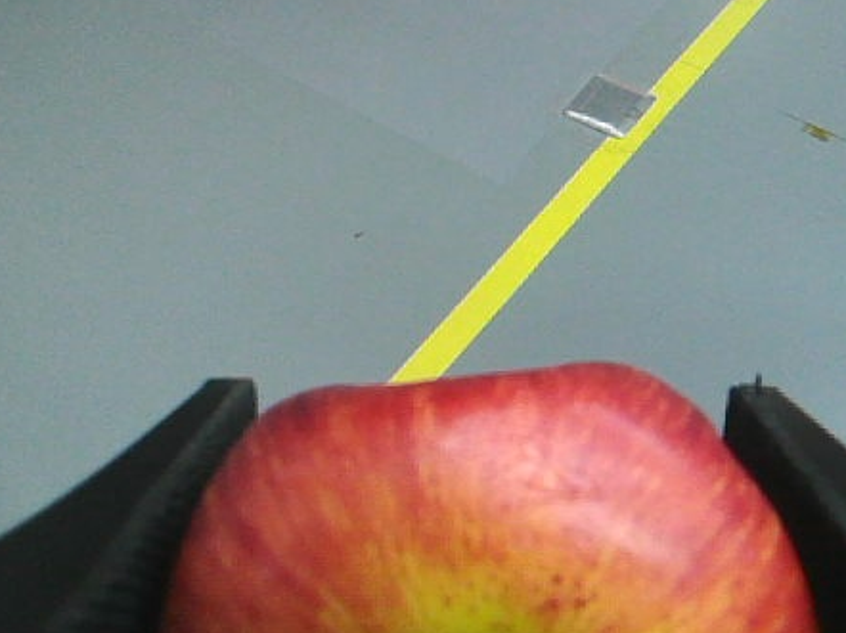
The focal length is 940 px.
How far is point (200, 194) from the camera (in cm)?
155.4
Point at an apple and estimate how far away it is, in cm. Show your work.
Position in the image: (538, 536)
Edge pixels: (188, 533), (783, 533)
Size in the image = 783 - 188 = 595 px
Real size: about 6.0 cm
Depth = focal length * real size / size in the image = 940 * 6.0 / 595 = 9.5 cm
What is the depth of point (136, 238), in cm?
150.4
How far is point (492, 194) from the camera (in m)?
1.497
